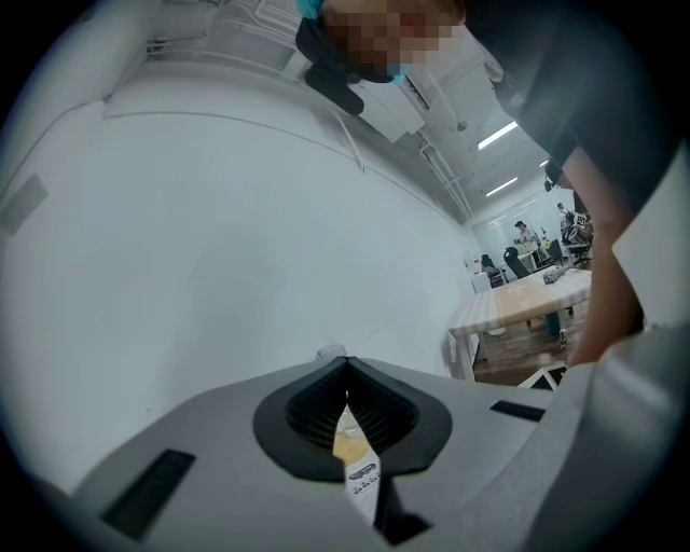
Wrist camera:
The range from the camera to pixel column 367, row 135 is 1.739 metres.
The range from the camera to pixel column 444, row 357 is 0.915 metres.
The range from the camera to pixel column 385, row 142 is 1.985 metres.
